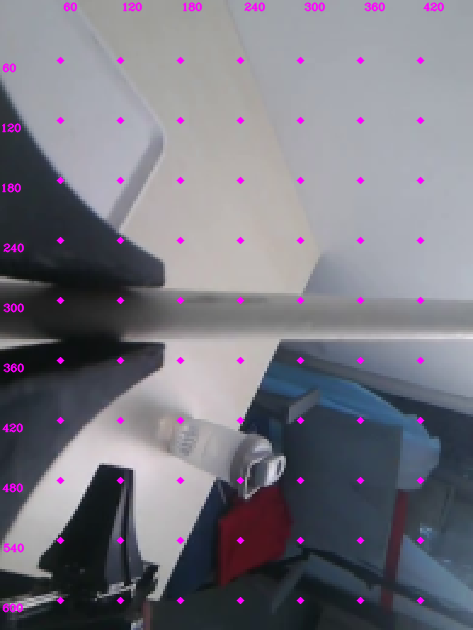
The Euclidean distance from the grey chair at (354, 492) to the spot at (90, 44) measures 1588 mm.
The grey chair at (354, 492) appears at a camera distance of 1699 mm.
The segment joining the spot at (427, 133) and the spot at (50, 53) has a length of 483 mm.
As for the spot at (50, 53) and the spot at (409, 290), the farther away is the spot at (409, 290).
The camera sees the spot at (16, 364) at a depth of 77 mm.
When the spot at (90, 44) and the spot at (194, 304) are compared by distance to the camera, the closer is the spot at (194, 304).
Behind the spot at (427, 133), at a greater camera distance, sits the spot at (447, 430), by 1313 mm.
